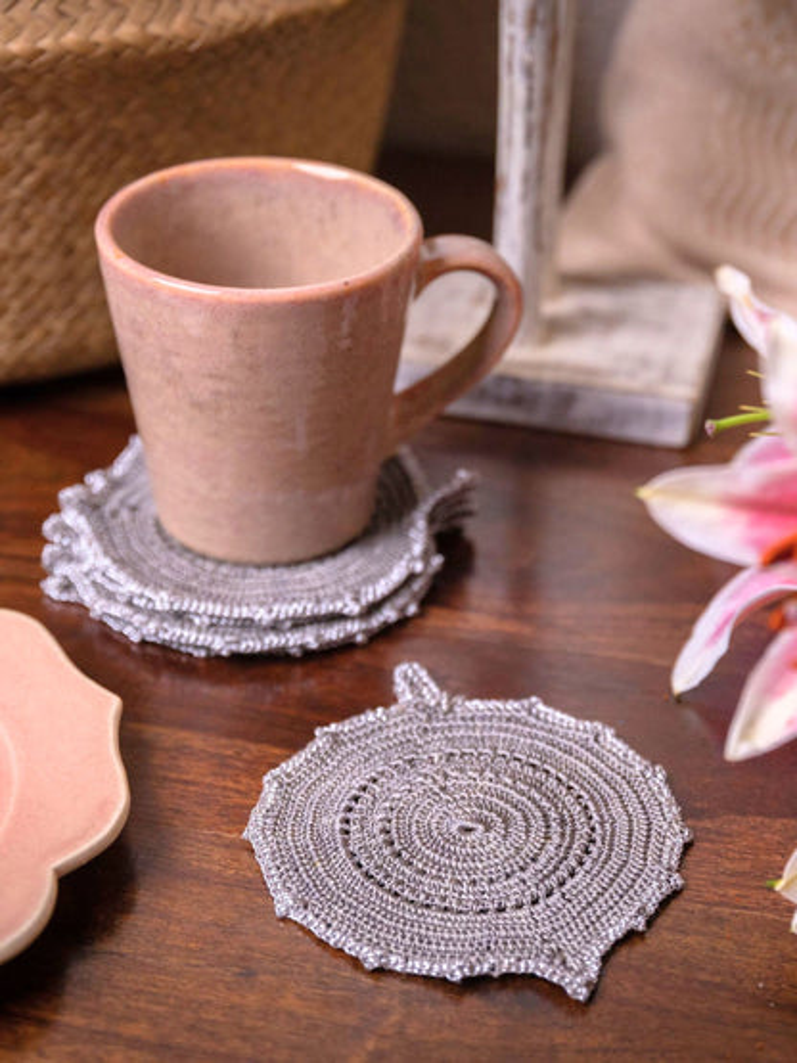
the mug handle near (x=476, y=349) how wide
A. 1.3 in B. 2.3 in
A
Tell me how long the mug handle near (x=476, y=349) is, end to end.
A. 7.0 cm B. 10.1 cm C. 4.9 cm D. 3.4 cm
A
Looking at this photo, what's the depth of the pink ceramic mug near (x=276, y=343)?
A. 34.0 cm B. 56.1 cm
B
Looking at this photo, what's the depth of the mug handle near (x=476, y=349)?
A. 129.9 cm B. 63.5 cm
B
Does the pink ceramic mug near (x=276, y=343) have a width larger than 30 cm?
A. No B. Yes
A
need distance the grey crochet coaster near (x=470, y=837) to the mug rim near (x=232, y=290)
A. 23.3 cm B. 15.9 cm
B
